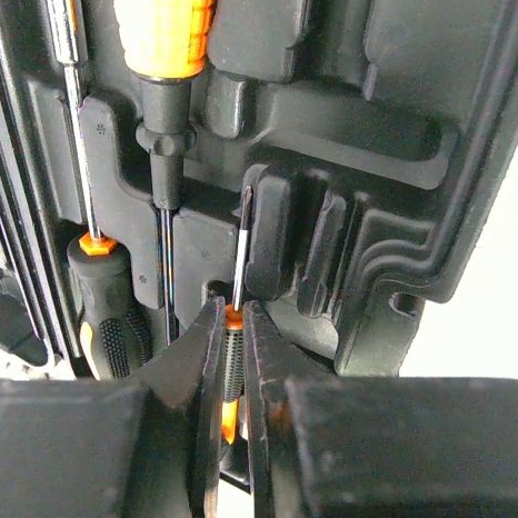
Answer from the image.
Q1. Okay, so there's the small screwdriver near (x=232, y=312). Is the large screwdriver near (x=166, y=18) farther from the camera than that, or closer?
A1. closer

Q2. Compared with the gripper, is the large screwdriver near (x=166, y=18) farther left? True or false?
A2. true

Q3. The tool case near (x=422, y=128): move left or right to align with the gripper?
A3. left

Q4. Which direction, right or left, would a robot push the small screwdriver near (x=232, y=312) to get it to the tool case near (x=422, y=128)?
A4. right

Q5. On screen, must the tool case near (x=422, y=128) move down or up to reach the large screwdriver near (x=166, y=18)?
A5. up

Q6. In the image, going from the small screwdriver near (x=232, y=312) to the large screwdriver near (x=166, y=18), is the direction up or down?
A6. up

